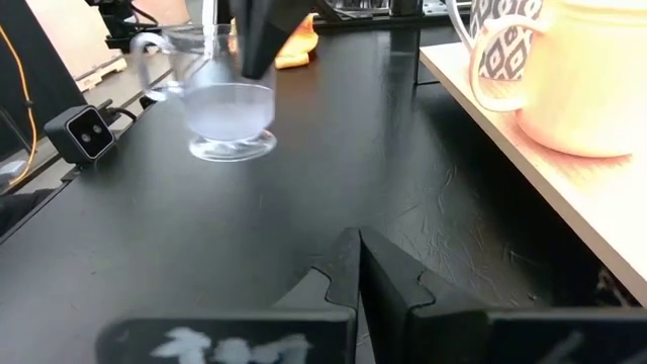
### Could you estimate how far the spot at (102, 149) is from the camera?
Around 341 mm.

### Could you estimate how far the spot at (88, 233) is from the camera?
Around 254 mm.

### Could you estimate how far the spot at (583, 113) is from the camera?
Around 189 mm.

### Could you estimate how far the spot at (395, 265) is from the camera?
Around 75 mm.

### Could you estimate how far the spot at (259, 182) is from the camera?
Around 288 mm.

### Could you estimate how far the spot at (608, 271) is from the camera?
Around 187 mm.

